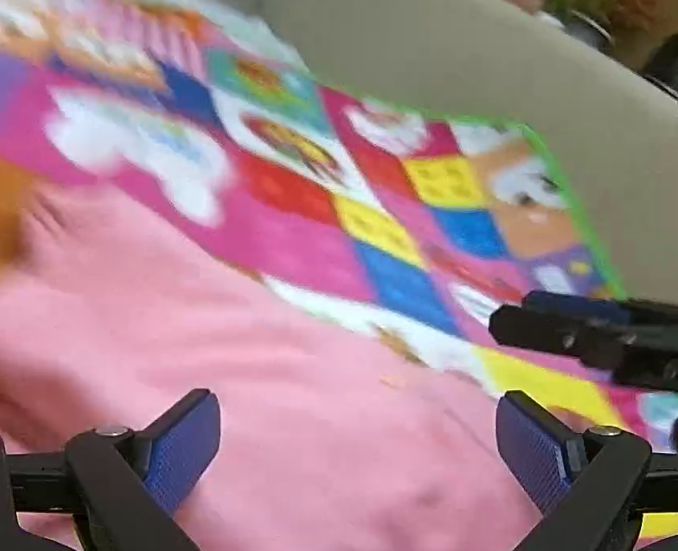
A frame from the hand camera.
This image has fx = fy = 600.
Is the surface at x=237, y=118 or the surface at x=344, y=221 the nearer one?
the surface at x=344, y=221

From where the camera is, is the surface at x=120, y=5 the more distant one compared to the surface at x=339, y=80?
nope

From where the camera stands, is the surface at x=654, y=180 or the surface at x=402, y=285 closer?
the surface at x=402, y=285

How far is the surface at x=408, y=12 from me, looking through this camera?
108.0cm

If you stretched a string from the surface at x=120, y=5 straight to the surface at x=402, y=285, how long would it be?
59.6cm

